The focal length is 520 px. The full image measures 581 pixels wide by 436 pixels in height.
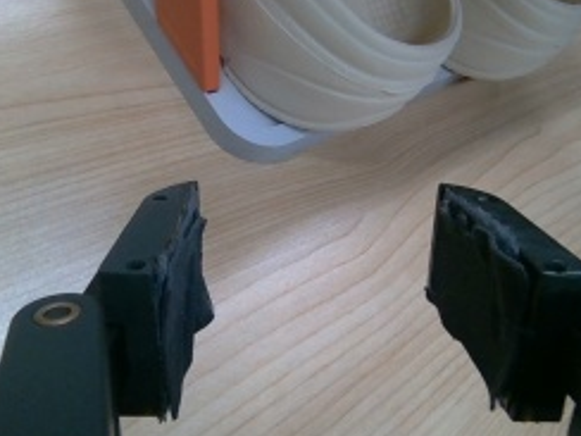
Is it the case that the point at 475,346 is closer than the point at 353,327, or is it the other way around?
the point at 475,346

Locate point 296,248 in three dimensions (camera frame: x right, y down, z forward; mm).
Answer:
(2, 12, 197)

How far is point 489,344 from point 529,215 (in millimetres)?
205

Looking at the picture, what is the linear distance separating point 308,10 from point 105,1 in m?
0.092

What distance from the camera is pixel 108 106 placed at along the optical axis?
188 mm

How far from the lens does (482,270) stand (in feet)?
0.289

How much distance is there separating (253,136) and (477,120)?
146mm

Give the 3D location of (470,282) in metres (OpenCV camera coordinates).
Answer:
(0.031, 0.011, 0.092)

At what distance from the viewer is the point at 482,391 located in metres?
0.207

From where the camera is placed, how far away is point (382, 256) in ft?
0.703

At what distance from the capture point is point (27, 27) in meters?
0.186

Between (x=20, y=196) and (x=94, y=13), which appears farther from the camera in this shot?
(x=94, y=13)

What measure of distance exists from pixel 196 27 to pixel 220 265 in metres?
0.085

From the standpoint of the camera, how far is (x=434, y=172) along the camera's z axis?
251 mm

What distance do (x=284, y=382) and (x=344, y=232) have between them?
6.7 cm

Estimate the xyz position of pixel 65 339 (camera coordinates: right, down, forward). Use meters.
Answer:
(-0.029, 0.015, 0.064)

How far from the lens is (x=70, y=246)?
0.525ft

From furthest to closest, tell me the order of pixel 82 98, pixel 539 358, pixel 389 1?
pixel 389 1, pixel 82 98, pixel 539 358

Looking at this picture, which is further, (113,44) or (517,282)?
(113,44)

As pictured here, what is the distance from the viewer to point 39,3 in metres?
0.193

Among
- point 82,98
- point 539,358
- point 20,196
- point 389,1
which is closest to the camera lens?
point 539,358

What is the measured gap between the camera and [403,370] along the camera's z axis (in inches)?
7.69

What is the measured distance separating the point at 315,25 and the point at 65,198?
101 mm
